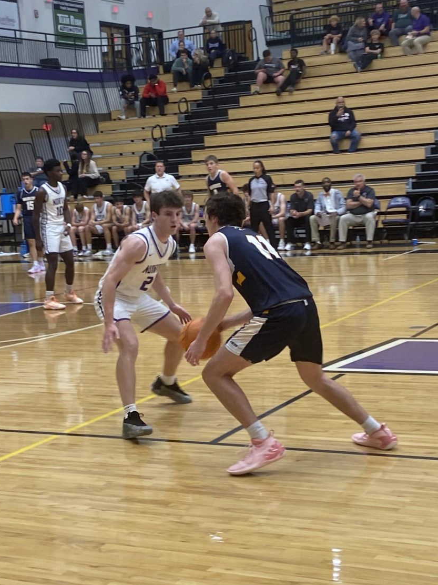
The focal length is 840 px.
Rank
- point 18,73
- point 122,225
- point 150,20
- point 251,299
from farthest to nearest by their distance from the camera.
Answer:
point 150,20, point 18,73, point 122,225, point 251,299

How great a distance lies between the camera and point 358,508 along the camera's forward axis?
3401 mm

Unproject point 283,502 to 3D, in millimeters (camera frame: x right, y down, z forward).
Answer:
(274, 886, 3550)

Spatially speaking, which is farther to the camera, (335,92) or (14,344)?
(335,92)

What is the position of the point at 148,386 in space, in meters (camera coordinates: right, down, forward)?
(-0.49, 0.66, 5.87)

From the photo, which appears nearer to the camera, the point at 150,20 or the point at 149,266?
the point at 149,266

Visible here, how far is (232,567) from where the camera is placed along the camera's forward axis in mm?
2906

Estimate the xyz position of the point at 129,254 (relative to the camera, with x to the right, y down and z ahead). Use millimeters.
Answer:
(-493, -210, 4590)

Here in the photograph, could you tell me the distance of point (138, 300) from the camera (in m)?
4.99

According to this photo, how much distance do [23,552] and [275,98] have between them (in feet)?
58.6

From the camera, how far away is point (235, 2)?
25.9 m

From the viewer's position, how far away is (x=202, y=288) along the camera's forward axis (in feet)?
35.0

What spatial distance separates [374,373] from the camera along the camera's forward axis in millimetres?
5699

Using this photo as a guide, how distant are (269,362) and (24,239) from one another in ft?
40.1

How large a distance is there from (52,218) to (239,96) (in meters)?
12.3

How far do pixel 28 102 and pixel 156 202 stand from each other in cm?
1863

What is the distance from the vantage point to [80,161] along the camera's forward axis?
20385 millimetres

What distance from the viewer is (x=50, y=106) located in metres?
22.8

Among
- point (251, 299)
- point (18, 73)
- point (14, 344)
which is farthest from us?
point (18, 73)

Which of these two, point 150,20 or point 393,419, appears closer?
point 393,419

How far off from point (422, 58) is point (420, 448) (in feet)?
53.3

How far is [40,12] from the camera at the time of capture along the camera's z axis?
23869 mm

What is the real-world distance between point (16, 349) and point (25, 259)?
1024cm
